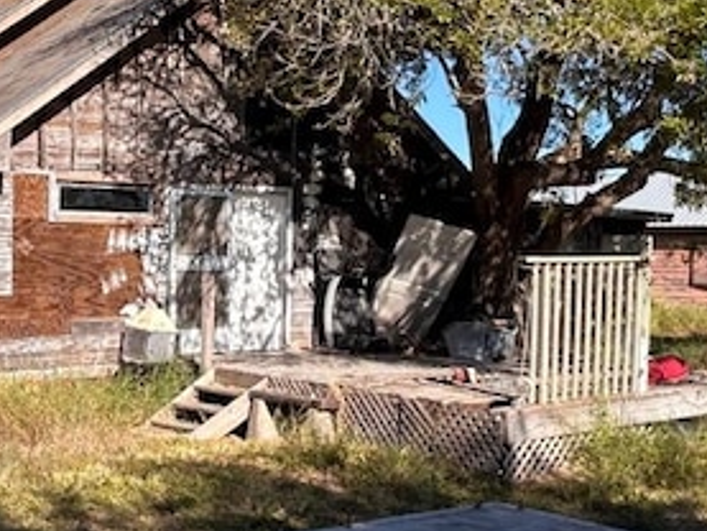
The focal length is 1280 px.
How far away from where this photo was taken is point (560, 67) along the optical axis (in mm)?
12054

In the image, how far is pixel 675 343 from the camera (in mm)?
20463

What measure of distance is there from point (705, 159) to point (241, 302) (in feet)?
19.3

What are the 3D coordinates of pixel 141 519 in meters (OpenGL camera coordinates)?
(-1.33, -1.59, -7.92)

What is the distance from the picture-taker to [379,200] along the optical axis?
17.0 metres

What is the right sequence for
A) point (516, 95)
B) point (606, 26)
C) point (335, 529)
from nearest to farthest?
point (335, 529), point (606, 26), point (516, 95)

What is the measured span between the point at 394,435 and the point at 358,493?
1.73m

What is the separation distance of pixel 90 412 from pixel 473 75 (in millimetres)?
4824

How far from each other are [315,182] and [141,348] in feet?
12.0

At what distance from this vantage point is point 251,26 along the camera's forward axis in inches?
525

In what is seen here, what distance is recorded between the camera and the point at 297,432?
1119 cm

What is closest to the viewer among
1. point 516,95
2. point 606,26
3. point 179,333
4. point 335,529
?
point 335,529

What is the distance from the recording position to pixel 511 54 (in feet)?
38.8

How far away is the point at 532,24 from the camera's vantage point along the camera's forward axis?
1123cm

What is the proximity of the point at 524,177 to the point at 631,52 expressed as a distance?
437cm

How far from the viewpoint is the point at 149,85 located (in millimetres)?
14752

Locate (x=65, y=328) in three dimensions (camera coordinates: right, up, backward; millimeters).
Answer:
(-3198, -695, -13928)

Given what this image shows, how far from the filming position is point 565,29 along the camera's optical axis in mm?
10983

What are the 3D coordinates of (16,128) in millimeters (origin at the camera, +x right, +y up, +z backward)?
(-3621, 1470, -13452)

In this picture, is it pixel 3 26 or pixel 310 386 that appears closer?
pixel 310 386

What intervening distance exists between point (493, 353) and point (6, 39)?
26.2 ft

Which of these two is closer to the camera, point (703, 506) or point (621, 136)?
point (703, 506)
